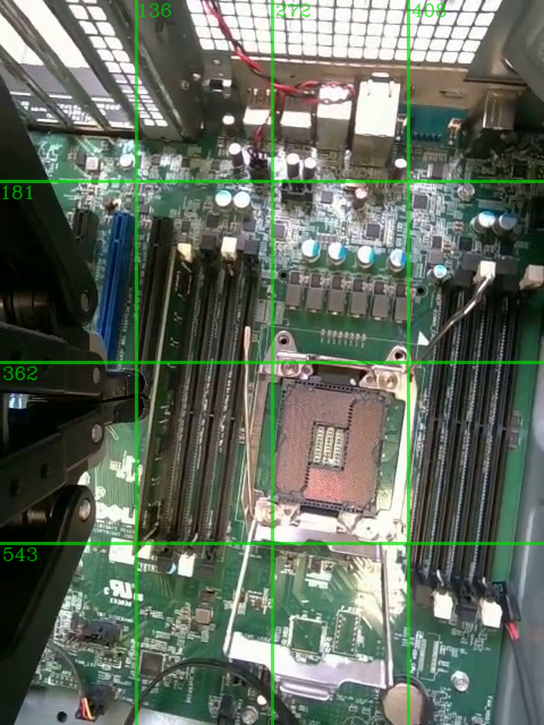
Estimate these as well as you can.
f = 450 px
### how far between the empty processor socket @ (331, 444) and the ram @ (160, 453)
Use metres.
0.081 metres.

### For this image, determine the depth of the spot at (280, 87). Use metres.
0.203 metres.

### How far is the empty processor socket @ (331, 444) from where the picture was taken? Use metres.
0.214 metres.

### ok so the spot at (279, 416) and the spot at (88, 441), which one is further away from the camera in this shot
The spot at (279, 416).

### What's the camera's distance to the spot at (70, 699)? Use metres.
0.226 metres.

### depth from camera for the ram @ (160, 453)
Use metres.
0.209 metres.

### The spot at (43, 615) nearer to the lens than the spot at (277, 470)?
Yes.

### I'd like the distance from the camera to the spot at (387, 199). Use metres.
0.217 metres.

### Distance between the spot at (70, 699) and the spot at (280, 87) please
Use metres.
0.318 metres.

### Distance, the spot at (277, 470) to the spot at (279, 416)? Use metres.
0.026 metres.

